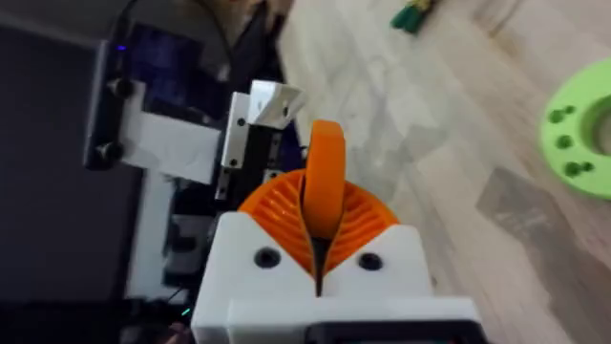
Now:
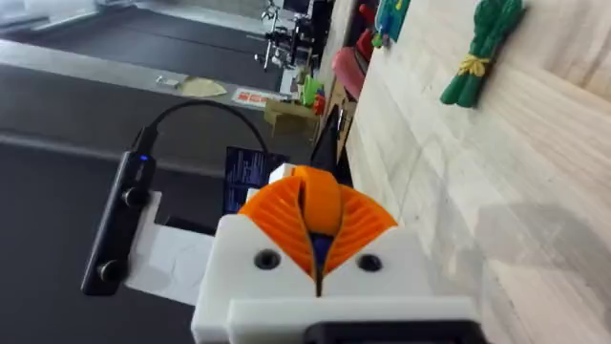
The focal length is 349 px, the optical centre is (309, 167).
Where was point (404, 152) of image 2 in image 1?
[345, 61]
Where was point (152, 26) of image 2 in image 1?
out of view
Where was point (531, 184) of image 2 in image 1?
[446, 101]
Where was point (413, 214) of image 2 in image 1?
[350, 113]
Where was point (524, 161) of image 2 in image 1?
[444, 84]
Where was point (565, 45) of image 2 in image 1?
[488, 4]
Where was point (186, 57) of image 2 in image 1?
out of view
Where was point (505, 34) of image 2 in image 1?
out of view
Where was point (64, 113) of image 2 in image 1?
out of view
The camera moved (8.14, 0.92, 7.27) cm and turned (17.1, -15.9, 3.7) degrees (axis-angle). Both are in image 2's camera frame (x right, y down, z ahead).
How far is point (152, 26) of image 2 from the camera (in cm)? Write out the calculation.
Same point in image 1: out of view, so can't triangulate
Depth ≈ 450.2 cm
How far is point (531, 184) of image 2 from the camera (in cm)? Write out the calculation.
Same point in image 1: (446, 101)
Lens distortion: small
Without the rotation = (446, 101) rotated by (-17.1, 15.9, -3.7) degrees = (570, 191)
Shift in x = 570 − 531 = 39 px
Pixels from centre = 570 − 309 = 261 px
Depth = (focal length × move right − pixels from centre × move ahead) ÷ shift = (349 × 8.14 − 261 × 7.27) ÷ 39 = (2840.86 − 1897.47) ÷ 39 = 943.39 ÷ 39 = 24.2 cm
